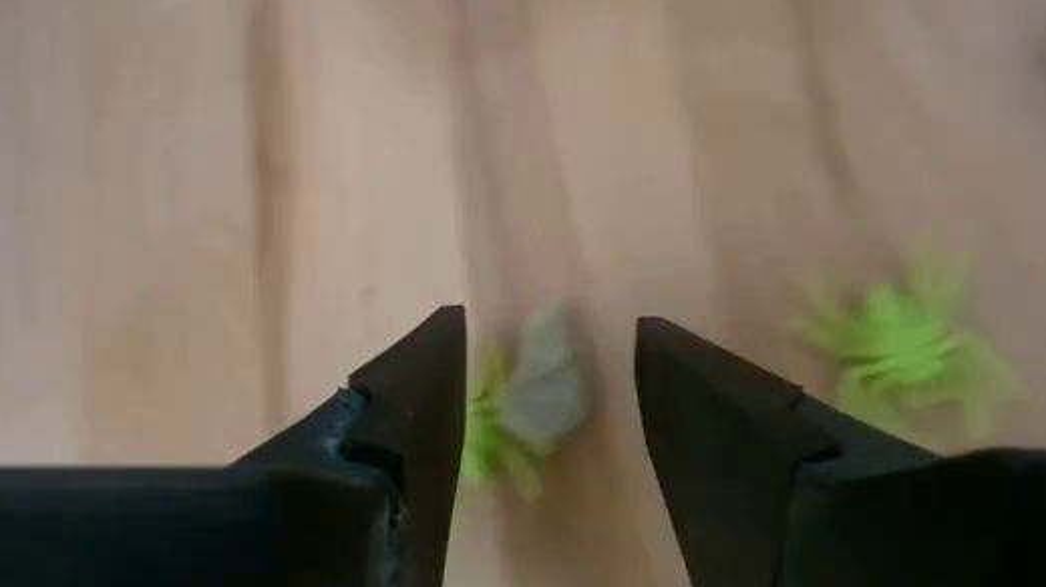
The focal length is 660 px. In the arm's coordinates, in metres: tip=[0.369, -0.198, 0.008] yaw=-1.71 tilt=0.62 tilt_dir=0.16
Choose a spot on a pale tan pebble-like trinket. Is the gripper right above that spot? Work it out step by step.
Pale tan pebble-like trinket: pixel (546, 393)
Spot straight below the gripper: (549, 349)
Offset right in the picture ≈ -0.001 m
Offset up in the picture ≈ -0.007 m
Picture right, in the arm's axes = (cos(yaw), sin(yaw)) = (cos(-1.71), sin(-1.71)) = (-0.139, -0.990)
Picture up, in the arm's axes = (-sin(yaw), cos(yaw)) = (0.990, -0.139)
Move = offset right × picture right + offset up × picture up = -0.001 × (-0.139, -0.990) + (-0.007) × (0.990, -0.139) = (-0.007, 0.002) m
Goal = tip + move = (0.369, -0.198) + (-0.007, 0.002) = (0.362, -0.196) m
Length of the move = √((-0.007)² + 0.002²) = 0.007 m
Lined up (within 0.02 m)? 0.007 < 0.02, so yes
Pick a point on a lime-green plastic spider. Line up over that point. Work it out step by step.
Lime-green plastic spider: pixel (485, 439)
Spot straight below the gripper: (549, 349)
Offset right in the picture ≈ -0.012 m
Offset up in the picture ≈ -0.015 m
Picture right, in the arm's axes = (cos(yaw), sin(yaw)) = (cos(-1.71), sin(-1.71)) = (-0.139, -0.990)
Picture up, in the arm's axes = (-sin(yaw), cos(yaw)) = (0.990, -0.139)
Move = offset right × picture right + offset up × picture up = -0.012 × (-0.139, -0.990) + (-0.015) × (0.990, -0.139) = (-0.013, 0.014) m
Goal = tip + move = (0.369, -0.198) + (-0.013, 0.014) = (0.356, -0.184) m
Length of the move = √((-0.013)² + 0.014²) = 0.019 m
Lined up already (within 0.02 m)? 0.019 < 0.02, so yes
